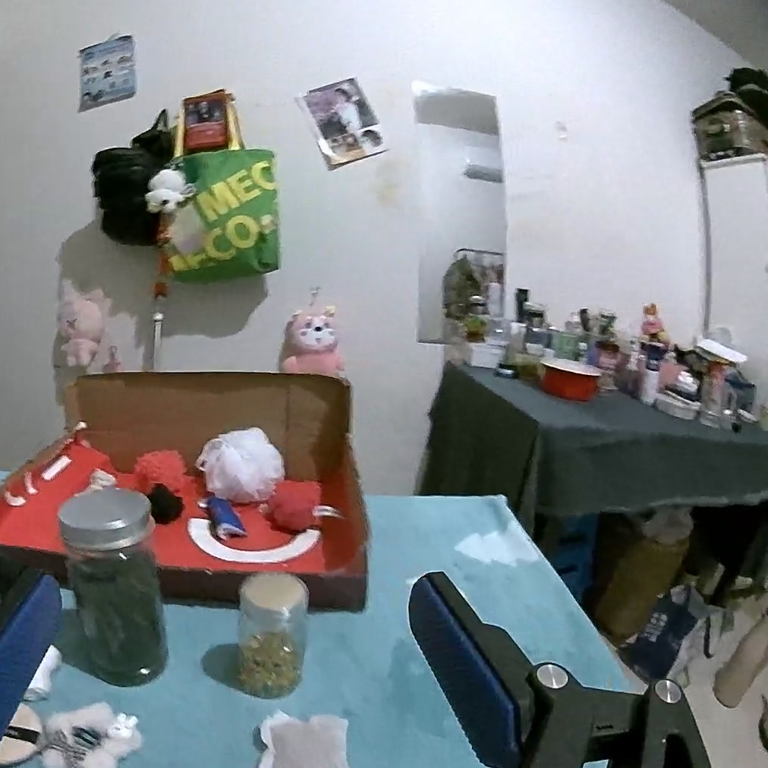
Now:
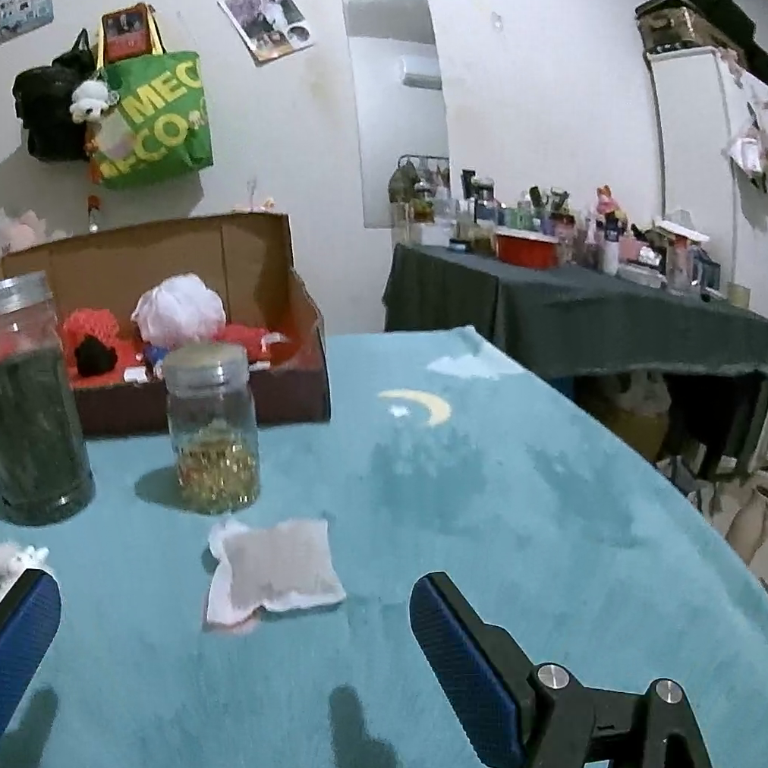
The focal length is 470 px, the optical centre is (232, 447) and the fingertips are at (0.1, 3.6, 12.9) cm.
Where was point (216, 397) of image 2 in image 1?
[281, 631]
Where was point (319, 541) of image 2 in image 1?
[340, 737]
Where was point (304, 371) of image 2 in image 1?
[350, 577]
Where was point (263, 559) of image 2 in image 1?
[298, 747]
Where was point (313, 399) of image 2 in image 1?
[353, 597]
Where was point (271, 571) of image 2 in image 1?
[303, 757]
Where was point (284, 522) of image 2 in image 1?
[316, 716]
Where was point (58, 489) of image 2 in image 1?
[141, 663]
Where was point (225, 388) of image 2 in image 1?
[288, 622]
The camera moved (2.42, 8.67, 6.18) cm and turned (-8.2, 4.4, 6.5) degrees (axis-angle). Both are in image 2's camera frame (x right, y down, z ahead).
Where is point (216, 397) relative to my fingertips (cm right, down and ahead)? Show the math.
In image 1: (281, 631)
Lens distortion: too large to triangulate
Estimated depth ≈ 20.8 cm
Right of the camera = (x - centre x) × depth / focal length = (216 - 232) × 20.8 / 470 = -0.7 cm
Down from the camera = (y - centre y) × depth / focal length = (397 - 447) × 20.8 / 470 = -2.2 cm
Offset = (right, down, depth) - fingertips = (-0.7, -2.2, 20.8) - (0.1, 3.6, 12.9) = (-0.8, -5.8, 7.9) cm
Would the fingertips close on that exact spot? no
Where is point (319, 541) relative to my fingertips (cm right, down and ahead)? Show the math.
In image 1: (340, 737)
Lens distortion: too large to triangulate
Estimated depth ≈ 19.1 cm
Right of the camera ≈ 3.7 cm
Down from the camera ≈ 3.9 cm
Offset = (right, down, depth) - fingertips = (3.7, 3.9, 19.1) - (0.1, 3.6, 12.9) = (3.6, 0.3, 6.2) cm
Would the fingertips close on that exact spot? no
